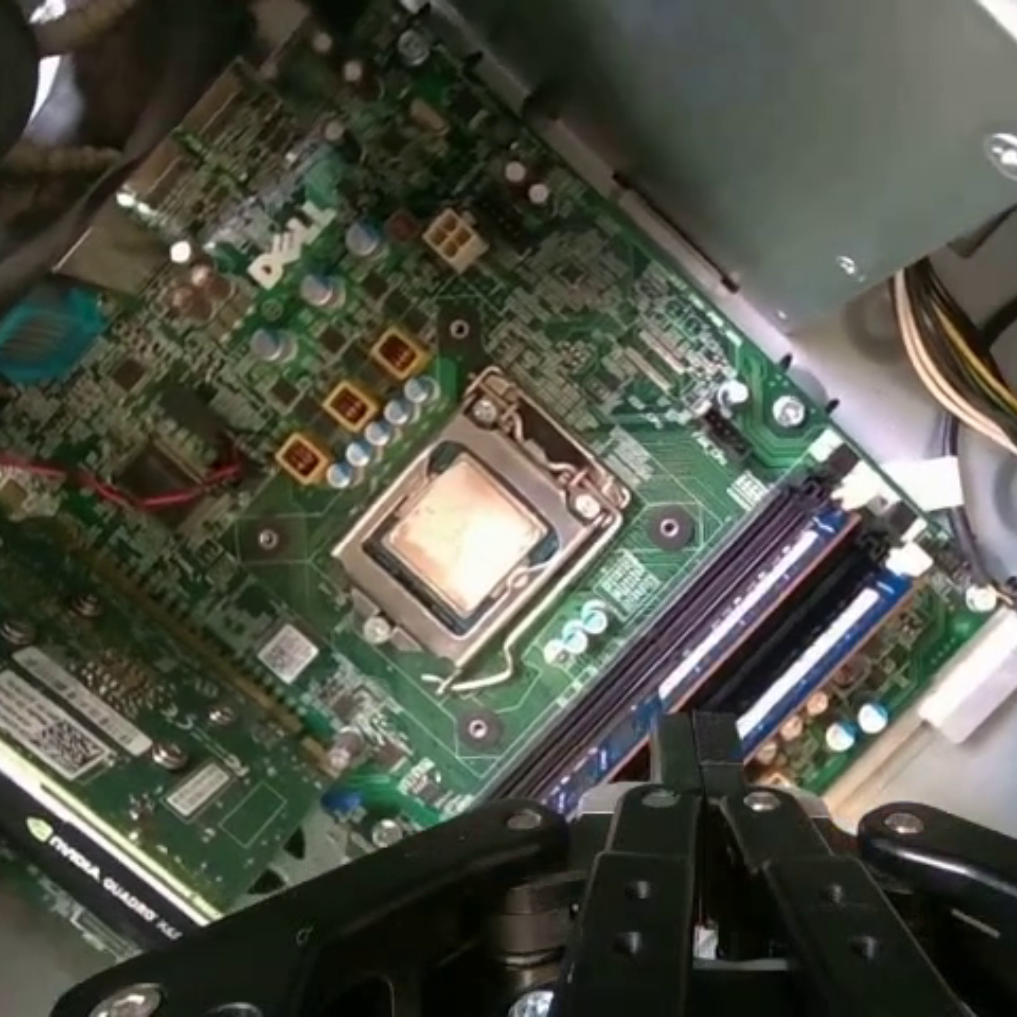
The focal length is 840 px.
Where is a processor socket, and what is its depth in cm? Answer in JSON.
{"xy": [505, 507], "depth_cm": 21.5}
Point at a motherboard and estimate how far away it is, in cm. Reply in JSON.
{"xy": [409, 492], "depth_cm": 21.5}
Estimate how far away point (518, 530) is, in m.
0.216
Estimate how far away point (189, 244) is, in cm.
20.8
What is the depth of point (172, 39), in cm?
14.7
